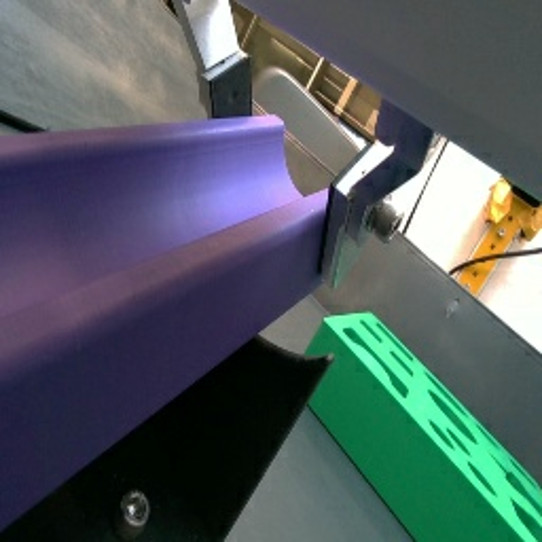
### How much further away from here is the surface at [373, 303] than the surface at [422, 420], in centimetres? Number only.
27.8

### I want to know how far the surface at [373, 303] is from the surface at [468, 348]. Measure in centimetres. Number only.
13.6

### What distance separates the surface at [329, 221] from the camera, in centimetres? Number only.
11.5

### In this picture, how far from the camera is the surface at [422, 219], in centimetres? Number only.
59.0

### Check whether the surface at [185, 295] lies at a greater depth than the surface at [274, 483]. Reply YES or NO.
NO

### In this picture, how far from the camera is the surface at [468, 348], in centimetres? Number only.
46.1

